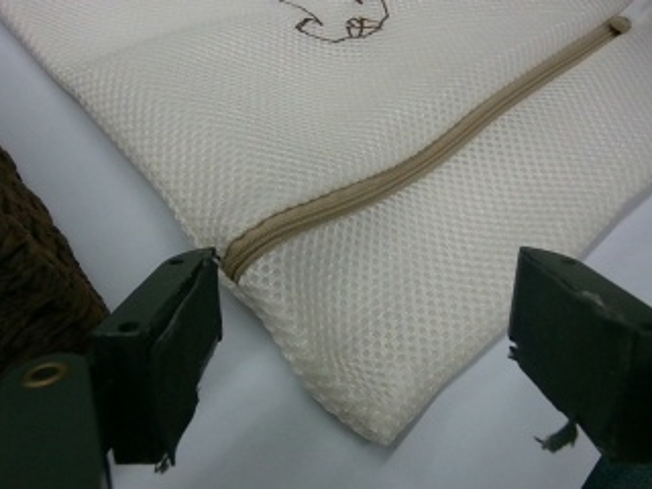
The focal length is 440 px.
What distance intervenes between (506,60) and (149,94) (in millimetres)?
187

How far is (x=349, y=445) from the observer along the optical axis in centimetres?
13.8

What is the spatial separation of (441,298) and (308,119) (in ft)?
0.350

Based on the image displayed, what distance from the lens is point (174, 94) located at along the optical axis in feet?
0.694

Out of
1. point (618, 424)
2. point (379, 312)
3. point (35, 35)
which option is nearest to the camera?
point (618, 424)

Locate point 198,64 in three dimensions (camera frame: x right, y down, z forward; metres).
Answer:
(-0.066, -0.093, 0.229)

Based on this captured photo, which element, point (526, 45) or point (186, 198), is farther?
point (526, 45)

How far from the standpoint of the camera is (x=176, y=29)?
9.72 inches

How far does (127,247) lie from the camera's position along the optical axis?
0.172 metres

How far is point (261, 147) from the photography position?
0.633ft

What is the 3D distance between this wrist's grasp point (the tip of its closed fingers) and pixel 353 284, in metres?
0.049

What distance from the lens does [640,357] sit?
2.49 inches

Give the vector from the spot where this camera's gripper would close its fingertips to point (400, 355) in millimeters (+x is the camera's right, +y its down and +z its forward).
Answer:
(14, 30, 36)

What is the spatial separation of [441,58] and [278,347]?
18.4 cm

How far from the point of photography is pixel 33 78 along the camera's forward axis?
0.221m

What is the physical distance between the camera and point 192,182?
0.178 meters

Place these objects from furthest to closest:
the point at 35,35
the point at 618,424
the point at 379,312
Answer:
the point at 35,35, the point at 379,312, the point at 618,424

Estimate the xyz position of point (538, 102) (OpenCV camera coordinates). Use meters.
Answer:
(0.110, -0.073, 0.226)

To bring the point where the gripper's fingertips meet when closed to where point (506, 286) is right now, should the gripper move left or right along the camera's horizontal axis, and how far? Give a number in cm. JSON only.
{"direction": "right", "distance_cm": 5.7}

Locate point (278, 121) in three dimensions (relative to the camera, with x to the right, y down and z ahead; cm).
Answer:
(-2.2, -5.8, 20.8)

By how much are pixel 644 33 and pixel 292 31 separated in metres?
0.214

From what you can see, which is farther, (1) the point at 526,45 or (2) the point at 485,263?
(1) the point at 526,45

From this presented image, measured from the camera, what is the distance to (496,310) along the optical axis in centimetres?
16.1

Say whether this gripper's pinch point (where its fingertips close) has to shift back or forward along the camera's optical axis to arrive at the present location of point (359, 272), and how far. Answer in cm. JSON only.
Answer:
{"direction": "forward", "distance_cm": 5.2}

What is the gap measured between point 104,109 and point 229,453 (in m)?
0.161

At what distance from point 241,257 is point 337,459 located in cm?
7.3
